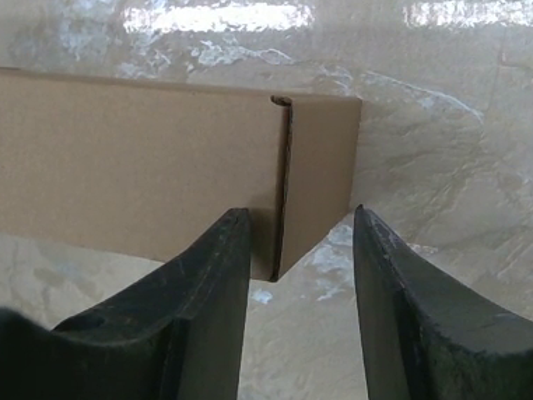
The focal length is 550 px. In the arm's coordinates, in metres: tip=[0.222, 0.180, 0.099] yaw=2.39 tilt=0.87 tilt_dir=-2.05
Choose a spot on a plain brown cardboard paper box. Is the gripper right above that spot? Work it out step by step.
Plain brown cardboard paper box: pixel (91, 162)
Spot straight below the gripper: (368, 186)
Offset right in the picture ≈ -0.063 m
Offset up in the picture ≈ 0.015 m
Picture right, in the arm's axes = (cos(yaw), sin(yaw)) = (cos(2.39), sin(2.39)) = (-0.731, 0.683)
Picture up, in the arm's axes = (-sin(yaw), cos(yaw)) = (-0.683, -0.731)
Move = offset right × picture right + offset up × picture up = -0.063 × (-0.731, 0.683) + 0.015 × (-0.683, -0.731) = (0.036, -0.054) m
Goal = tip + move = (0.222, 0.180) + (0.036, -0.054) = (0.258, 0.126) m
Length of the move = √(0.036² + (-0.054)²) = 0.065 m
Lined up (within 0.02 m)? 0.065 ≥ 0.02, so no
